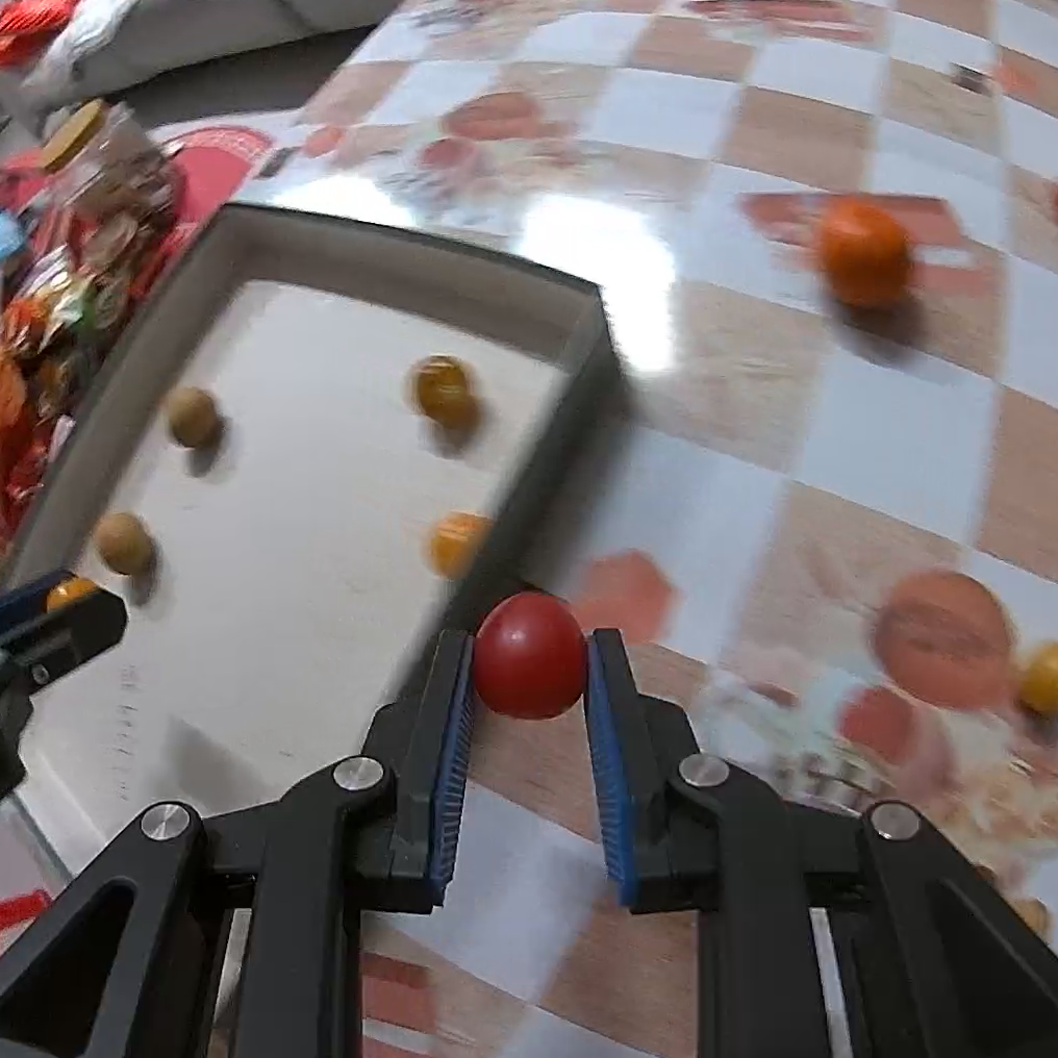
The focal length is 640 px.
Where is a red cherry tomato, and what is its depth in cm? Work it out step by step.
Location: (527, 651)
Edge pixels: (529, 592), (529, 719)
Span in the image = 719 - 592 = 127 px
Actual span ≈ 2.4 cm
Depth = focal length · actual span / span in the image = 640 · 2.4 / 127 = 12.1 cm
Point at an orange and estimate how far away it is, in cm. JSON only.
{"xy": [862, 251], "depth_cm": 18.0}
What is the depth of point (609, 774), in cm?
8.2
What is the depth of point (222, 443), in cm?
25.2
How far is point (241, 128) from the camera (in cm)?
71.0
